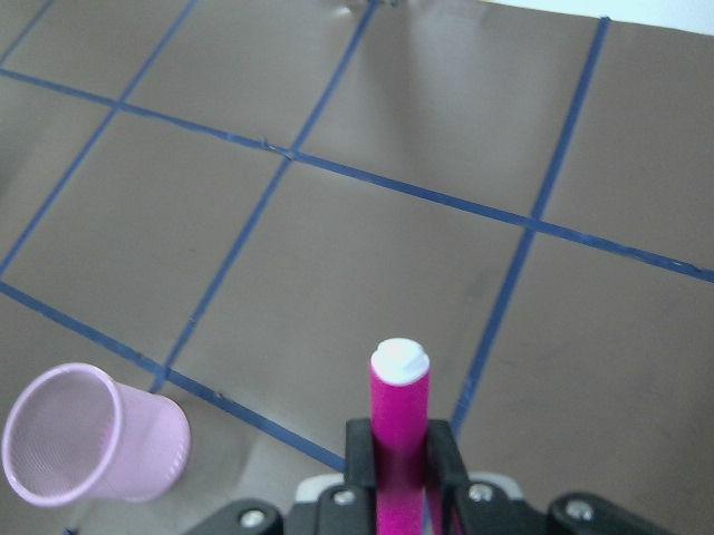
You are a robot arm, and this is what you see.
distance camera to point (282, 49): 59 centimetres
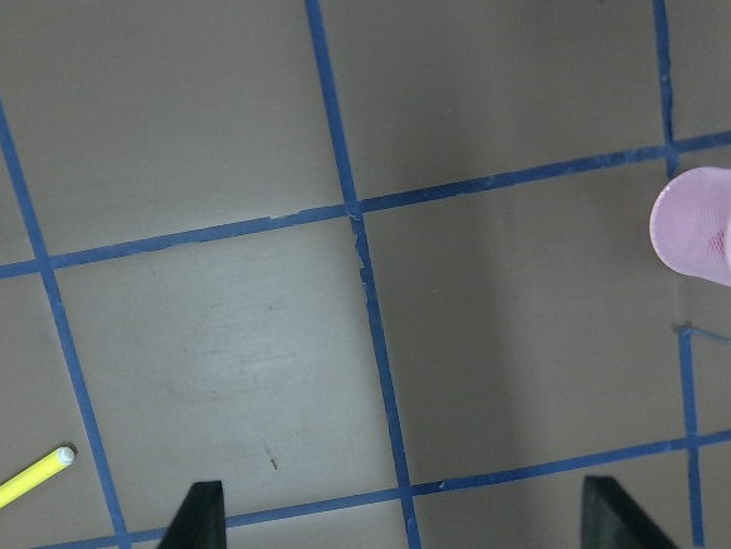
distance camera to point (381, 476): 48 centimetres
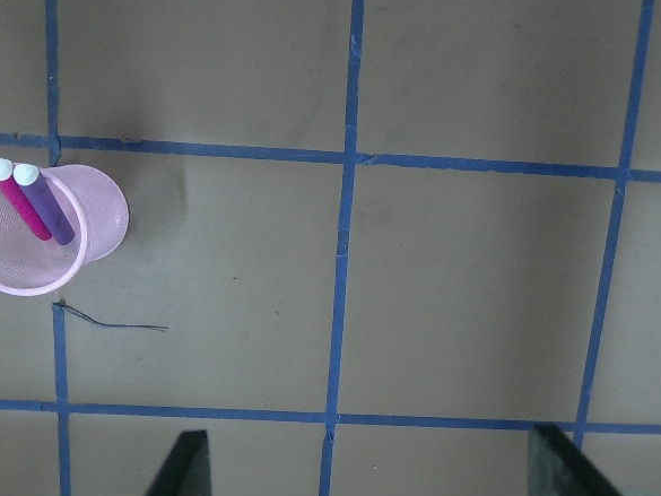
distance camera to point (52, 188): 40 centimetres
